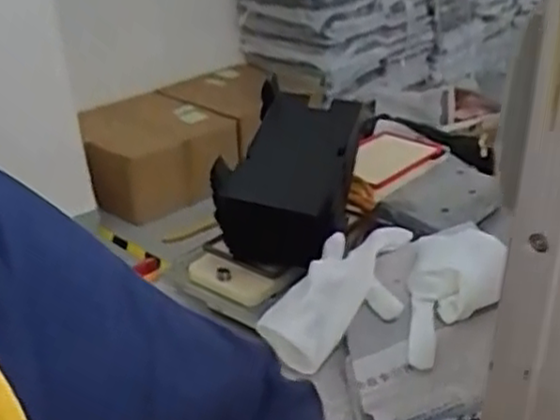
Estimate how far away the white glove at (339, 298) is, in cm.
58.9
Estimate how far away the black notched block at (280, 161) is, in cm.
65.1
